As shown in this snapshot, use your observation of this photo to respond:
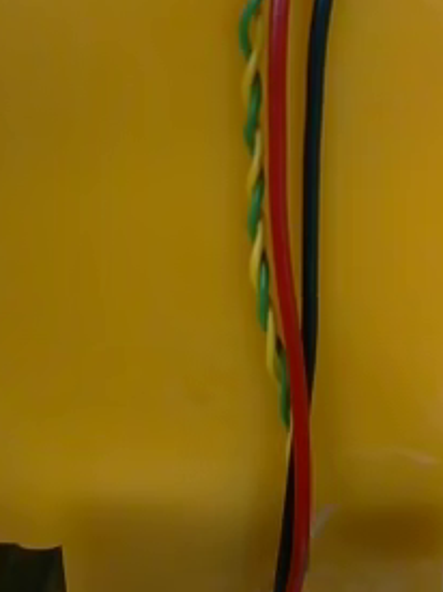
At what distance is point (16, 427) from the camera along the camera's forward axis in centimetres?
11.1

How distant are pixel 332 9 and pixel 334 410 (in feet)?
0.161

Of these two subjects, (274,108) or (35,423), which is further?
(35,423)

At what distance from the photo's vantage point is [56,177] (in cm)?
9.6

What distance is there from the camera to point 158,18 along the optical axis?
3.45 inches

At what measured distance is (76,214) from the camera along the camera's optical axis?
9.8cm

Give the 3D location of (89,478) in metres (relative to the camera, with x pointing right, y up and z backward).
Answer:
(-0.017, -0.023, -0.114)

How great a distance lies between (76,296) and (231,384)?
0.071ft

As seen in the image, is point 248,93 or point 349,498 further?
point 349,498

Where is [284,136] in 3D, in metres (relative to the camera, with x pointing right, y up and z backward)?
(0.007, 0.017, -0.091)

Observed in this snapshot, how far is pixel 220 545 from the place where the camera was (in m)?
0.118

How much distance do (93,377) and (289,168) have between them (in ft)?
0.117

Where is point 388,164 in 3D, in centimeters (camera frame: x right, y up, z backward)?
(1.9, 1.5, -9.4)

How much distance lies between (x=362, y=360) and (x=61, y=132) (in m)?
0.045

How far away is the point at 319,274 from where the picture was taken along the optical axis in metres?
0.100

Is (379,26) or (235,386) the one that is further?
(235,386)

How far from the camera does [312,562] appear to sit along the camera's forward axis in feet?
0.389

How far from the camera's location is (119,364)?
106 millimetres

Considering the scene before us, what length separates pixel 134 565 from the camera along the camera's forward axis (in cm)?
12.0
